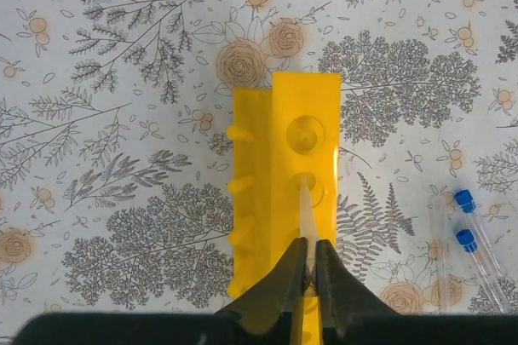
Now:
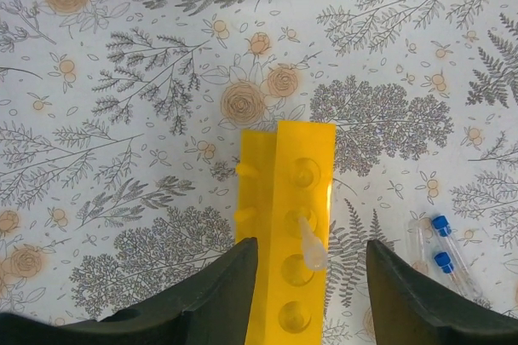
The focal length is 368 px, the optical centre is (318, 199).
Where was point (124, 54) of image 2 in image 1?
[103, 9]
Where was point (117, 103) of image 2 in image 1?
[98, 68]
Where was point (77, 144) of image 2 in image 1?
[57, 116]
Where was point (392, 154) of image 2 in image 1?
[411, 121]
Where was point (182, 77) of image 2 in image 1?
[171, 35]
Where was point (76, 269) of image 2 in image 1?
[68, 253]
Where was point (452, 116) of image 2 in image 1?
[480, 76]
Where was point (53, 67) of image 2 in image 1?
[22, 26]
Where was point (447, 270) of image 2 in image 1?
[470, 249]
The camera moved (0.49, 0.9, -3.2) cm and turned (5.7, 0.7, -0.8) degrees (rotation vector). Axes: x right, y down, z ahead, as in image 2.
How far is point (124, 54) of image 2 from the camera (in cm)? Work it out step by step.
Match in image 1: (103, 9)
Lens distortion: small
Corrected for the turn = (103, 9) rotated by (-5.7, -0.7, 0.8) degrees = (109, 49)
Disparity in x = 109 − 124 = -15 px
Pixels from centre = 109 − 318 = -209 px
Depth = (focal length × move right − pixels from centre × move ahead) / disparity = (368 × 0.49 − (-209) × (-3.2)) / (-15) = (180.32 − 668.8) / (-15) = -488.48 / (-15) = 32.6 cm
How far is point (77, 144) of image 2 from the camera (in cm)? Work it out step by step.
Match in image 1: (57, 116)
Lens distortion: small
Corrected for the turn = (57, 116) rotated by (-5.7, -0.7, 0.8) degrees = (56, 150)
Disparity in x = 56 − 77 = -21 px
Pixels from centre = 56 − 318 = -262 px
Depth = (focal length × move right − pixels from centre × move ahead) / disparity = (368 × 0.49 − (-262) × (-3.2)) / (-21) = (180.32 − 838.4) / (-21) = -658.08 / (-21) = 31.3 cm
